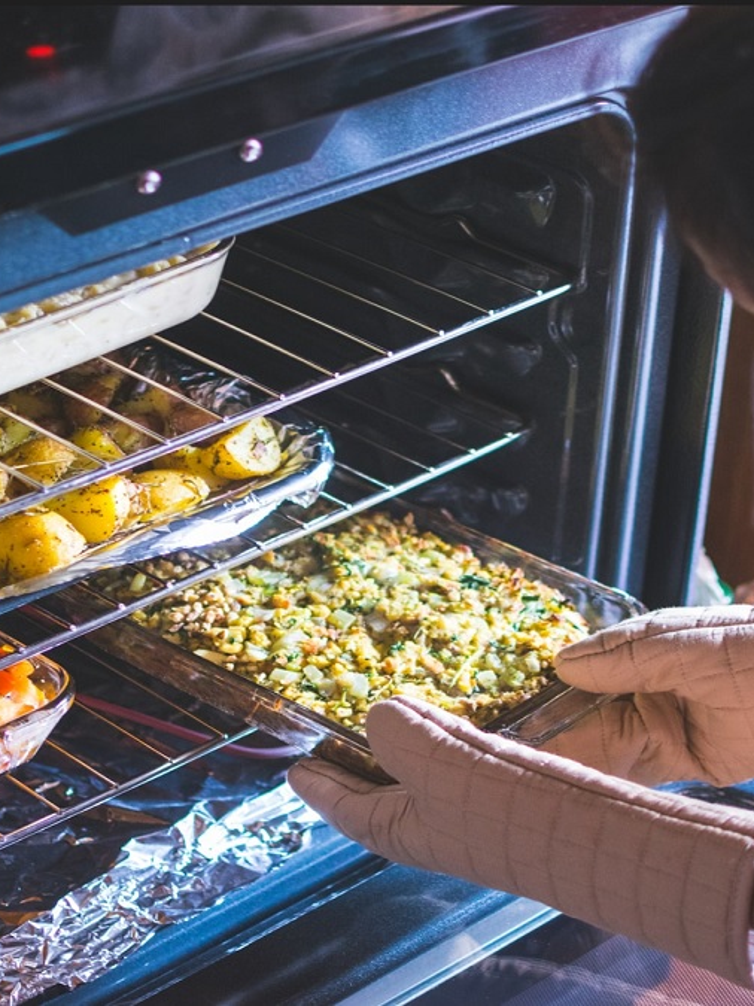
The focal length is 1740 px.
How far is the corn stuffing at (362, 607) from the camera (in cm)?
150.0
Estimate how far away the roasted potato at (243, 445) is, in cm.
148.5
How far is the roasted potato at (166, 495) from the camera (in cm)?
143.5
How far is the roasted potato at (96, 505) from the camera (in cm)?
136.4
